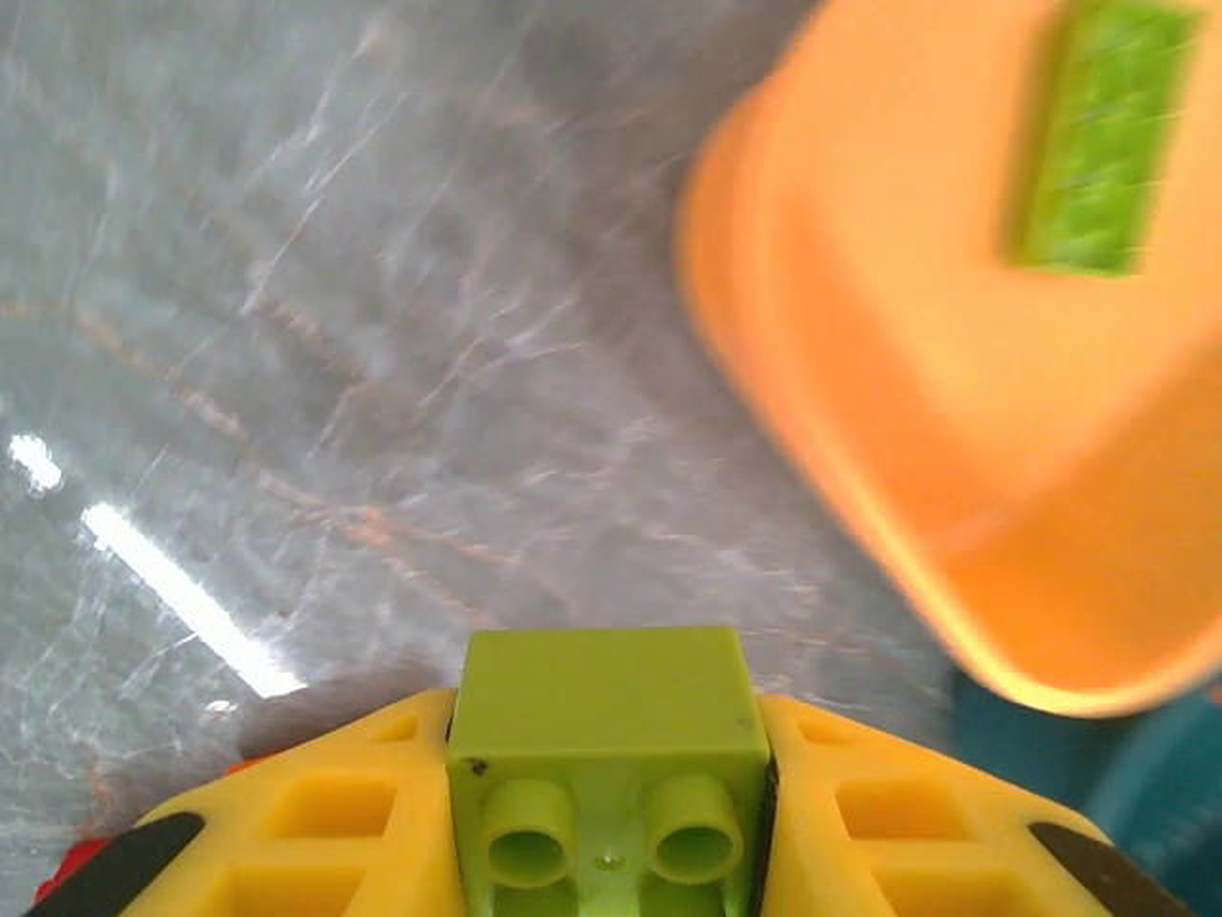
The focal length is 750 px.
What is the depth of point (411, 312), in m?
0.17
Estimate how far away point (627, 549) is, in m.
0.20
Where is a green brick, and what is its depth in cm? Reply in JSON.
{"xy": [608, 755], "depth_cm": 7.1}
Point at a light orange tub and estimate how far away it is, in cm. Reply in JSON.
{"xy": [1007, 425], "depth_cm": 21.2}
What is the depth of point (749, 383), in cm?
16.7
